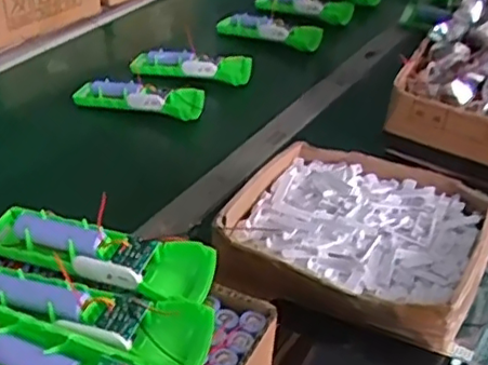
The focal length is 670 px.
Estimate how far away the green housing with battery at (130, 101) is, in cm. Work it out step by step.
Endpoints: (75, 91), (204, 107)
Real size ≈ 16.2 cm
Size in pixels = √((204 - 75)² + (107 - 91)²) = 130 px
Depth = focal length × real size / size in pixels = 670 × 16.2 / 130 = 83.5 cm
